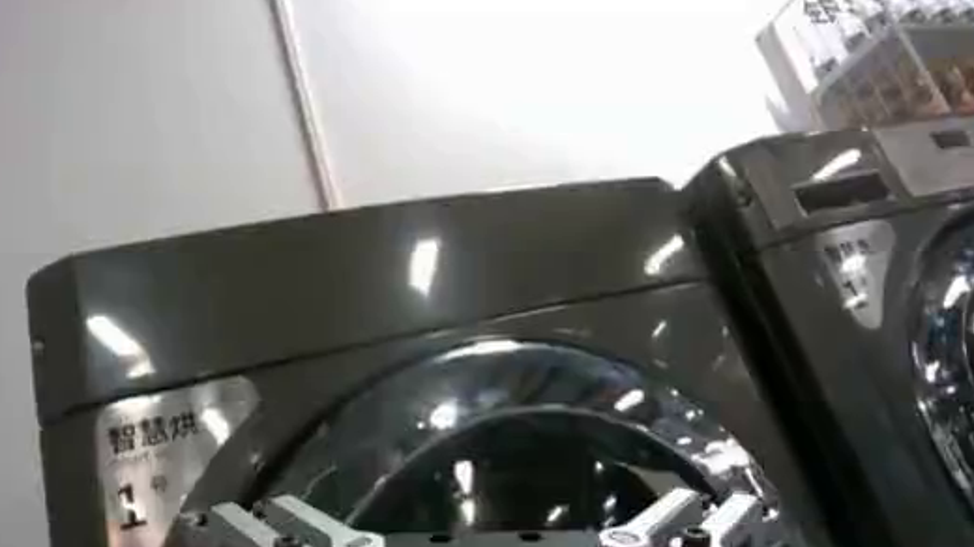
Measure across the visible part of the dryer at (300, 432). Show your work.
Real span ≈ 61.8 cm
Edge pixels: (46, 478), (739, 354)
Span in pixels = √((739 - 46)² + (478 - 354)²) = 704 px
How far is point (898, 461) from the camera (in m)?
0.616
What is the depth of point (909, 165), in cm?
77.8
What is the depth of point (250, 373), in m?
0.487
